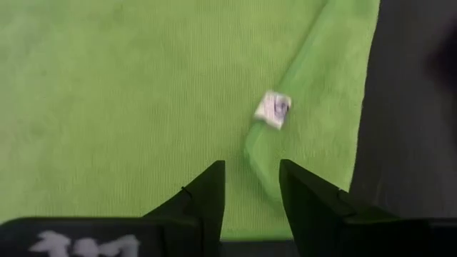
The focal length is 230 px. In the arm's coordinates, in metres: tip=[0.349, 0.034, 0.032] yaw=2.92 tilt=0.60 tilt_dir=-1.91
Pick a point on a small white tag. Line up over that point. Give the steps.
Small white tag: at (275, 104)
Spot straight below the gripper: (240, 172)
Offset right in the picture ≈ 0.023 m
Offset up in the picture ≈ 0.046 m
Picture right, in the arm's axes = (cos(yaw), sin(yaw)) = (cos(2.92), sin(2.92)) = (-0.976, 0.220)
Picture up, in the arm's axes = (-sin(yaw), cos(yaw)) = (-0.220, -0.976)
Move = offset right × picture right + offset up × picture up = 0.023 × (-0.976, 0.220) + 0.046 × (-0.220, -0.976) = (-0.033, -0.040) m
New position = tip + move = (0.349, 0.034) + (-0.033, -0.040) = (0.316, -0.006) m
Length of the move = √((-0.033)² + (-0.040)²) = 0.052 m
Already lined up (within 0.02 m)? 0.052 ≥ 0.02, so no
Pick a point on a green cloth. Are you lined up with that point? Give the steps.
Green cloth: at (137, 77)
Spot straight below the gripper: (240, 172)
Offset right in the picture ≈ -0.069 m
Offset up in the picture ≈ 0.061 m
Picture right, in the arm's axes = (cos(yaw), sin(yaw)) = (cos(2.92), sin(2.92)) = (-0.976, 0.220)
Picture up, in the arm's axes = (-sin(yaw), cos(yaw)) = (-0.220, -0.976)
Move = offset right × picture right + offset up × picture up = -0.069 × (-0.976, 0.220) + 0.061 × (-0.220, -0.976) = (0.054, -0.075) m
New position = tip + move = (0.349, 0.034) + (0.054, -0.075) = (0.403, -0.041) m
Length of the move = √(0.054² + (-0.075)²) = 0.092 m
Lined up (within 0.02 m)? 0.092 ≥ 0.02, so no
